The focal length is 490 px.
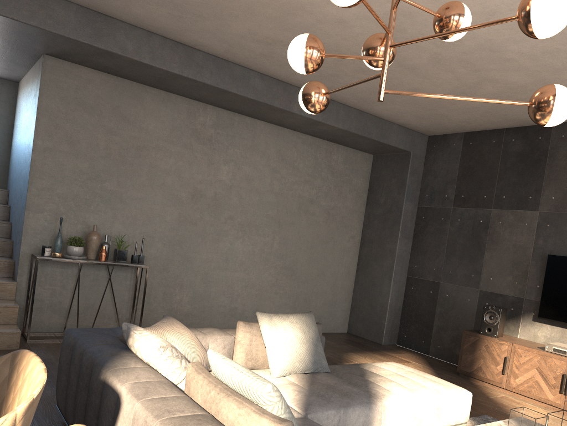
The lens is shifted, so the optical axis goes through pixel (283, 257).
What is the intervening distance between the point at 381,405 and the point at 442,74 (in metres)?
3.15

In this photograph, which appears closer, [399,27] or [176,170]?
[399,27]

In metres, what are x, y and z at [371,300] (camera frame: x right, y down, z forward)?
(1.31, 0.63, 7.23)

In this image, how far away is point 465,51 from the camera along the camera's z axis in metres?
4.05

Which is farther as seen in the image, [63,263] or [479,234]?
[479,234]

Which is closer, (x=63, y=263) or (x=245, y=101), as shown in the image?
(x=63, y=263)

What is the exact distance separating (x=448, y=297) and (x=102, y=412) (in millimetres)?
5235

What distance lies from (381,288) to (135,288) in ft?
11.4

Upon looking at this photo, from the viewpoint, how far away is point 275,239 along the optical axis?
659cm

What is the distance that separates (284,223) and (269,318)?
3218 millimetres

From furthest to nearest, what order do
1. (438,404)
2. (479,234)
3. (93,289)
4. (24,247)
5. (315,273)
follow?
1. (315,273)
2. (479,234)
3. (93,289)
4. (24,247)
5. (438,404)

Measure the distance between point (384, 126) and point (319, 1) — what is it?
10.3 feet

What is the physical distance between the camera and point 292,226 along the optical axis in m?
6.72

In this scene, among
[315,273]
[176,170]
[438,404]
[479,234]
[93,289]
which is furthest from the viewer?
[315,273]

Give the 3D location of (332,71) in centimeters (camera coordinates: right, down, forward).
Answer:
(50, -188, 495)

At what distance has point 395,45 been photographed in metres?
2.34

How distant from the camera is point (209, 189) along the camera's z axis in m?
5.93

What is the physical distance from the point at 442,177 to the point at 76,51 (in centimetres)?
476

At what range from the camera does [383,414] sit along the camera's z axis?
10.7 feet

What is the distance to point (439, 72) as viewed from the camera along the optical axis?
4.59 metres

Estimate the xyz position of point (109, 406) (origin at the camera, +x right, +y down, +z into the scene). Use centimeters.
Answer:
(-79, 67, 223)

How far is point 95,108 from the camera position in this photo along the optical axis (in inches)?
200

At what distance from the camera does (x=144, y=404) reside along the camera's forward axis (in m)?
2.01
